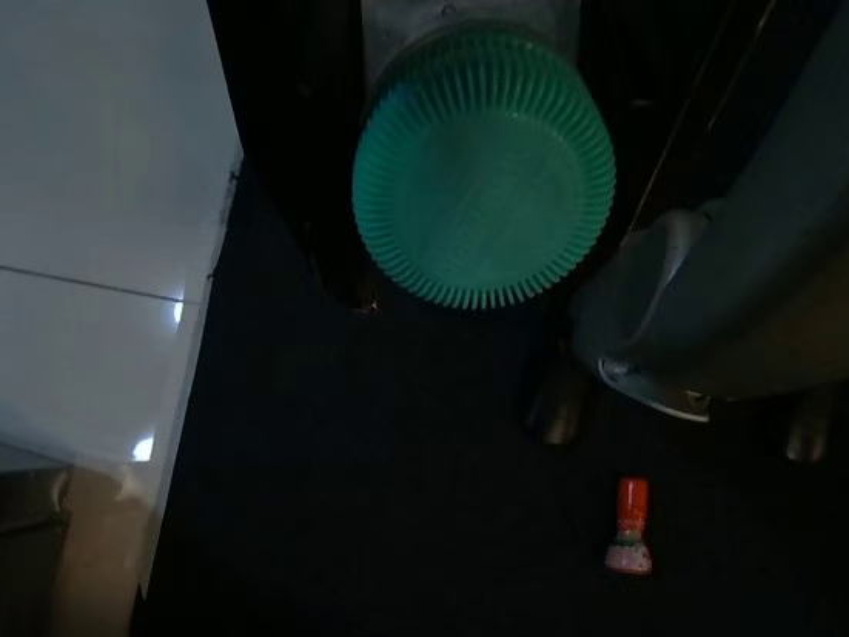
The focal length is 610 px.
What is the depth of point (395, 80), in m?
0.066
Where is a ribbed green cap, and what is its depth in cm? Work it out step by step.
Pixel: (484, 168)
Opposite edges: (423, 297), (548, 46)
Span in pixels = sqrt((548 - 423)**2 + (297 - 46)**2) = 280 px
True span ~ 3.1 cm
Distance from the camera = focal length * true span / span in pixels = 610 * 3.1 / 280 = 6.8 cm
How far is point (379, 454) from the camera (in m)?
0.594
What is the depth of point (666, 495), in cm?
57.5
